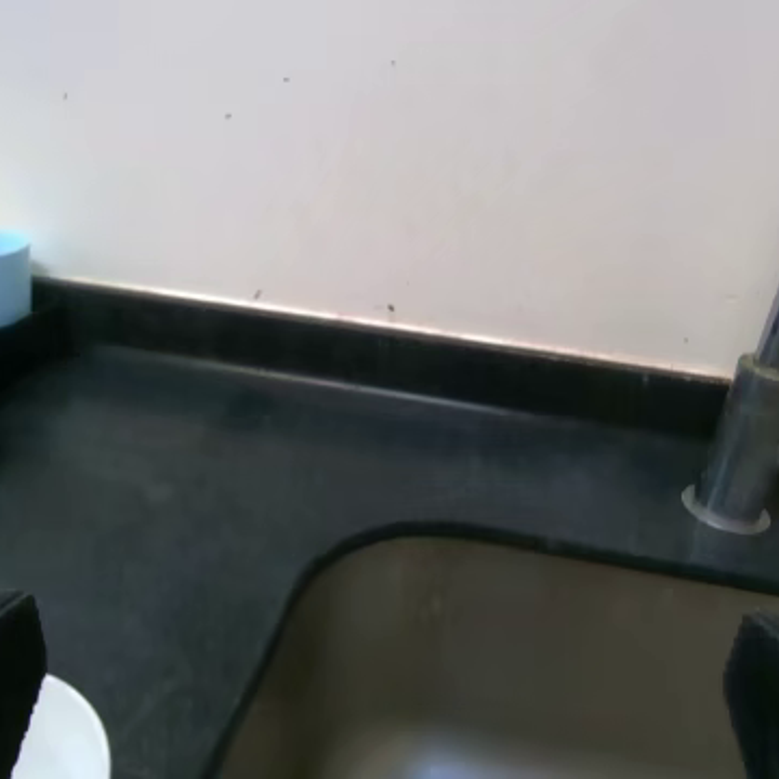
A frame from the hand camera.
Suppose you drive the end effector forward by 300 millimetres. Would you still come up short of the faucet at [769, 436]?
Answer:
No
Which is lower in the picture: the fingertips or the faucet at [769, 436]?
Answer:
The fingertips
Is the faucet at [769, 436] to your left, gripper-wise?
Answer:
No
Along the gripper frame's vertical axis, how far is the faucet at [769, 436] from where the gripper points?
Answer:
123 millimetres down
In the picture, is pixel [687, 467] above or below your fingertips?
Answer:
Above
